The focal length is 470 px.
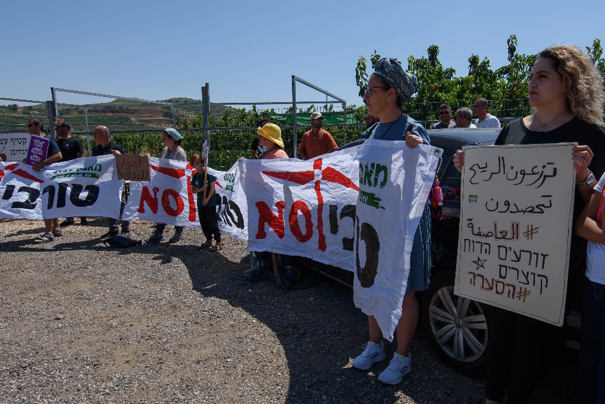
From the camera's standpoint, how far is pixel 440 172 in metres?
3.65

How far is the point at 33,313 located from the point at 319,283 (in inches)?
111

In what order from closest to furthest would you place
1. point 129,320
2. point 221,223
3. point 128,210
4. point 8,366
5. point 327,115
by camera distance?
point 8,366 < point 129,320 < point 221,223 < point 128,210 < point 327,115

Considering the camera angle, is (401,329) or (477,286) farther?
(401,329)

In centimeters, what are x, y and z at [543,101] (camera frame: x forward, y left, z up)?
(229, -120, 50)

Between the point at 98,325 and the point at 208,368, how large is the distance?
1451 mm

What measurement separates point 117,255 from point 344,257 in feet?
12.9

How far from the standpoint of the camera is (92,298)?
5.03 metres

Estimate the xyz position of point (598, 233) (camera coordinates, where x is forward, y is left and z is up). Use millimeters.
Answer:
(1949, -1286, -137)

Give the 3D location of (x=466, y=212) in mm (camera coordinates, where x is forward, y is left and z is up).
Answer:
(2603, -935, -65)

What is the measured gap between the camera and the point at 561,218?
217 cm

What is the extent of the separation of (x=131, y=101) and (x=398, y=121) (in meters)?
11.5

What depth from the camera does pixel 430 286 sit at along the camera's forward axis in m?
3.26

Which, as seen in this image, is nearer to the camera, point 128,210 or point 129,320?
point 129,320

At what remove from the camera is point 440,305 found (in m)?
3.25

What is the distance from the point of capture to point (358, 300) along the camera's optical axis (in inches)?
124

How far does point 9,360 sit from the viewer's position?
12.2ft

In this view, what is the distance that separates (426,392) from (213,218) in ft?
14.6

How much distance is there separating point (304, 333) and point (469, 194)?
2.01 meters

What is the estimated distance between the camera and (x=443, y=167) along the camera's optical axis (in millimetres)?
3664

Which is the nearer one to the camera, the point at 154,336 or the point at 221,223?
the point at 154,336

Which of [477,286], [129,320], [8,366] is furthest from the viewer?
[129,320]

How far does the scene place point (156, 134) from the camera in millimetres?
18560
